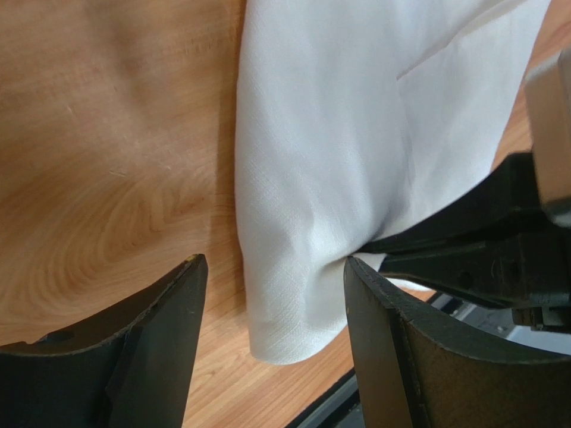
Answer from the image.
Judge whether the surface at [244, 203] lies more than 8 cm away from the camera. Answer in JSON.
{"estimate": true}
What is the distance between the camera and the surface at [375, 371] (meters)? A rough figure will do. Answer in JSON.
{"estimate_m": 0.10}
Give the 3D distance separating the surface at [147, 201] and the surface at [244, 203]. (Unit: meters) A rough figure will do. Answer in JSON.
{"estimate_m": 0.04}
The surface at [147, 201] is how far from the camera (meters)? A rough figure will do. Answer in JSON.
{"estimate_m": 0.15}
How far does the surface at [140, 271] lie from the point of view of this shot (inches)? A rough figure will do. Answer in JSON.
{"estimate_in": 6}
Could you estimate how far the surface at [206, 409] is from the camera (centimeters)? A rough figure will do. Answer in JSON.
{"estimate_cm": 20}
